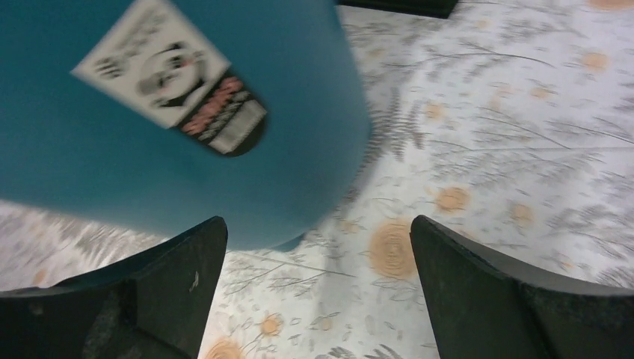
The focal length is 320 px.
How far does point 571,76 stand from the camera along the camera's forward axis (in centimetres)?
23.9

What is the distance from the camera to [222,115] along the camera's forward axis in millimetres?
125

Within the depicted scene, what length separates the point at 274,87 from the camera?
13.7 centimetres

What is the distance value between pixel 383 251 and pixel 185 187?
0.521 feet

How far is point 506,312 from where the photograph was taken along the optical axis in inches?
2.87

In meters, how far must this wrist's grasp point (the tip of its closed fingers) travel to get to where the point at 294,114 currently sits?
0.053

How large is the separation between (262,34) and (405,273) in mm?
186

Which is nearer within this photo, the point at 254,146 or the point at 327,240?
the point at 254,146

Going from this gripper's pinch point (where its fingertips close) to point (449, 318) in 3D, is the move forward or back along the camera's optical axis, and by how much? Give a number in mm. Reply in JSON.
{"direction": "back", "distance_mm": 44}

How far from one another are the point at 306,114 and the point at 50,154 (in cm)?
10.2

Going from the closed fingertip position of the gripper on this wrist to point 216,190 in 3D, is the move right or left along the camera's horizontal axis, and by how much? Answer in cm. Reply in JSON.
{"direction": "left", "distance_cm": 4.8}

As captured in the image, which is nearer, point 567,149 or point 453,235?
point 453,235

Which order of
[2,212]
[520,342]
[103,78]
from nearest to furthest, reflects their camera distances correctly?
[520,342] < [103,78] < [2,212]

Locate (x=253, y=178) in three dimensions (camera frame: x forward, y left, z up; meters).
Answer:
(0.161, 0.033, 0.002)

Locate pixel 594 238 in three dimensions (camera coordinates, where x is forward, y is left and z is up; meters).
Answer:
(0.197, -0.169, -0.034)

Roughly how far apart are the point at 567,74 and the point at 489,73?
5.3 centimetres

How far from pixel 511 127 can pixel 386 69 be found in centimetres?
12.7

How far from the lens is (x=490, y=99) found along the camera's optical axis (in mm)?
258

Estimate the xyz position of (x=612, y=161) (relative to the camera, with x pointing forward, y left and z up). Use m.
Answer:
(0.208, -0.191, 0.014)

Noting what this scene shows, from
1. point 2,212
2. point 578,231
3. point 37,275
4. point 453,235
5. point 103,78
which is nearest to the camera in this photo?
point 103,78

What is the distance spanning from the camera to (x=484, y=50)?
0.909 feet

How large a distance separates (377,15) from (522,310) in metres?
0.348

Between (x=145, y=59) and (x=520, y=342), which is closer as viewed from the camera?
(x=520, y=342)

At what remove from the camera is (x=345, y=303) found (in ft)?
0.798

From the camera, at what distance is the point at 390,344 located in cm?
22.0

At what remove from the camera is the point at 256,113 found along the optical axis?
0.445 feet

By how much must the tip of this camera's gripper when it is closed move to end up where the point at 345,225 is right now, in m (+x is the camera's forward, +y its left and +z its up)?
(0.118, -0.022, -0.017)
